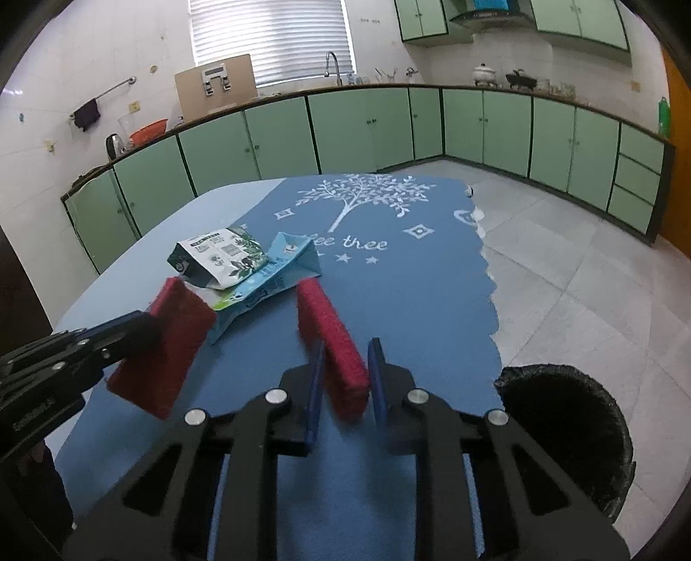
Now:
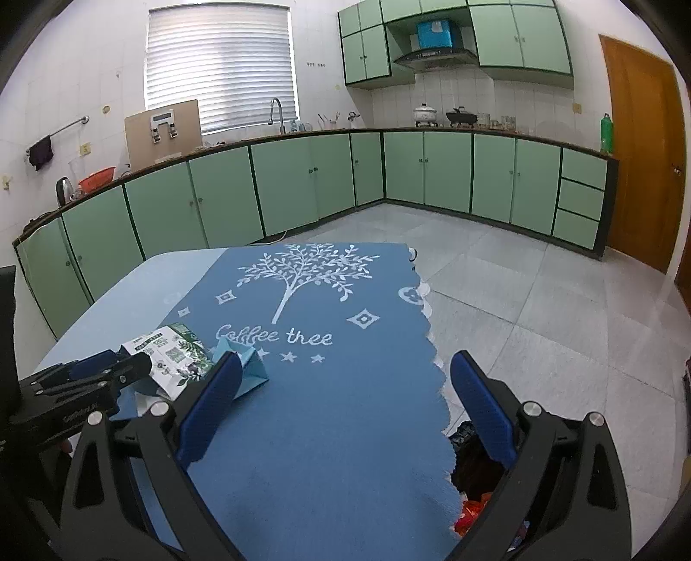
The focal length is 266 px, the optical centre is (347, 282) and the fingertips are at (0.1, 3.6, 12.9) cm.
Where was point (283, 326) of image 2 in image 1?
[339, 234]
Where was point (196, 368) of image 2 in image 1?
[250, 261]
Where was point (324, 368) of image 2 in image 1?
[377, 267]
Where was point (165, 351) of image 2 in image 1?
[220, 247]
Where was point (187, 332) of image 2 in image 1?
[244, 233]
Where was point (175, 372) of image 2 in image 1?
[228, 263]
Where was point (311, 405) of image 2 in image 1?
[362, 296]
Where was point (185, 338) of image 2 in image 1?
[242, 237]
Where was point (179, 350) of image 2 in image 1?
[234, 246]
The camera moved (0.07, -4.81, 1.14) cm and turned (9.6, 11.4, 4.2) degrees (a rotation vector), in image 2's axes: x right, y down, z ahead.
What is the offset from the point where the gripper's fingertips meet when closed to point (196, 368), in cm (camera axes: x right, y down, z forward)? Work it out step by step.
Match in image 1: (250, 261)
Lens distortion: too large to triangulate
Estimated depth: about 18.7 cm
Right of the camera: about -12.6 cm
Down from the camera: about 7.2 cm
Offset = (right, down, depth) - fingertips = (-12.6, 7.2, 18.7) - (0.1, 3.6, 12.9) = (-12.7, 3.6, 5.8) cm
Between the fingers? no
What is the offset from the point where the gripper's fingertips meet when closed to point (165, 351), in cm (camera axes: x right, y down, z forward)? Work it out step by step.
Match in image 1: (220, 247)
Lens distortion: too large to triangulate
Estimated depth: about 18.6 cm
Right of the camera: about -15.9 cm
Down from the camera: about 6.0 cm
Offset = (right, down, depth) - fingertips = (-15.9, 6.0, 18.6) - (0.1, 3.6, 12.9) = (-16.0, 2.4, 5.7) cm
Between the fingers? no
